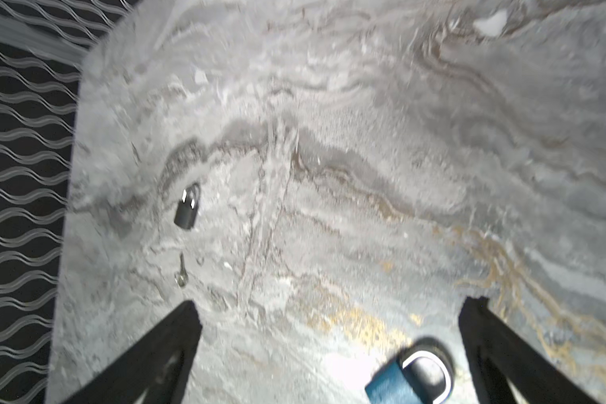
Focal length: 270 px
If a background remover erased everything farther away than the nearer of the black padlock @ (185, 215) and the blue padlock @ (395, 389), would the black padlock @ (185, 215) survive?
(1) no
(2) yes
Answer:
(1) no
If you numbered the blue padlock @ (395, 389) and the black padlock @ (185, 215) from right to left, which would get number 1: the blue padlock @ (395, 389) or the black padlock @ (185, 215)?
(1) the blue padlock
(2) the black padlock
Answer:
(1) the blue padlock
Scanning the photo bottom row first and moving up, which gets encountered later, the black padlock @ (185, 215) or the blue padlock @ (395, 389)?
(1) the black padlock
(2) the blue padlock
Answer:
(1) the black padlock
If the arm picks up objects in order from the right of the image to the left, which does it grab first, the black padlock @ (185, 215) or the blue padlock @ (395, 389)?
(1) the black padlock
(2) the blue padlock
Answer:
(2) the blue padlock
For which would a laser rangefinder at the camera measure a longer light flight time: the blue padlock @ (395, 389) or the black padlock @ (185, 215)?
(1) the black padlock
(2) the blue padlock
Answer:
(1) the black padlock
